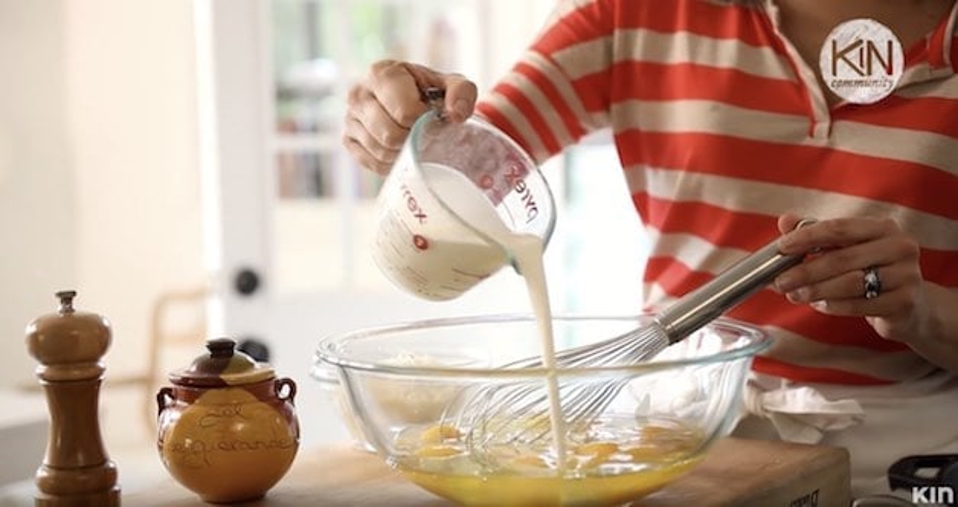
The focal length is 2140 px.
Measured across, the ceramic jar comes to 0.1 m.
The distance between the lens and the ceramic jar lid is 1.4 m.
